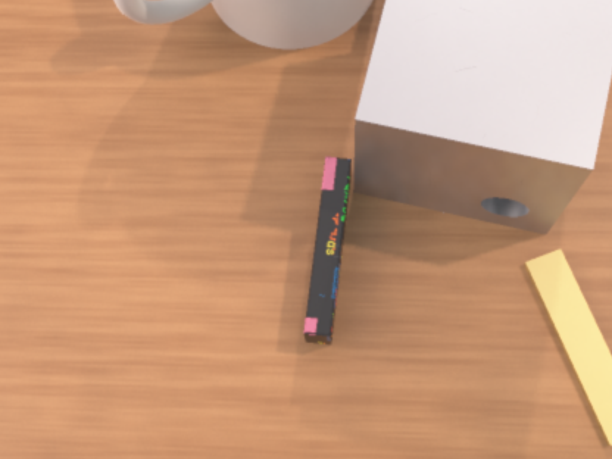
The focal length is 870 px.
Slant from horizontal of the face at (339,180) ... 1 deg
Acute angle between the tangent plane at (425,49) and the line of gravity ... 90 deg
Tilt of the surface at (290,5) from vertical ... 3 deg
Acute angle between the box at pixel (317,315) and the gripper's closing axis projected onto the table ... 84 deg
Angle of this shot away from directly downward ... 19 deg
